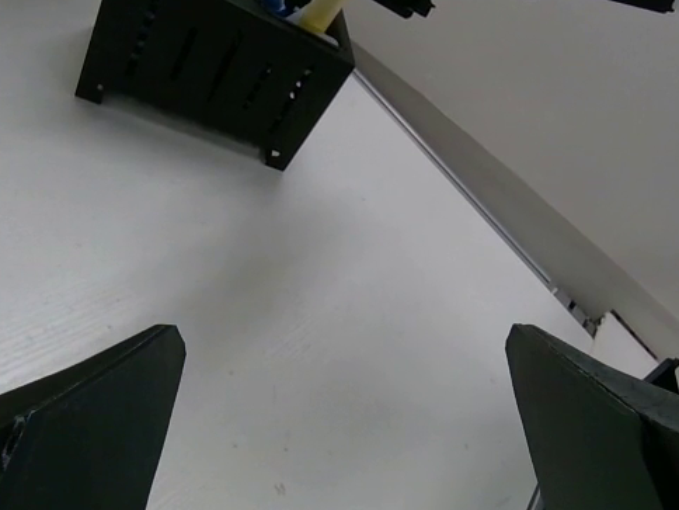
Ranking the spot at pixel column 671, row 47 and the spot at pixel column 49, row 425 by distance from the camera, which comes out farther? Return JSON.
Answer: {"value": "spot at pixel column 671, row 47"}
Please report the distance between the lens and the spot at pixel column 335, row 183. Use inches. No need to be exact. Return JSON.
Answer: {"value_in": 23}
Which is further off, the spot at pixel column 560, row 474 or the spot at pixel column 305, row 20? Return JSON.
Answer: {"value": "spot at pixel column 305, row 20"}
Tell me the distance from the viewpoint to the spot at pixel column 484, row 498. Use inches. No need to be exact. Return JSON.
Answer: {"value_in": 17}
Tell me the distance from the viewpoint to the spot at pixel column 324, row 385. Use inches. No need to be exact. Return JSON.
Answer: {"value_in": 16}
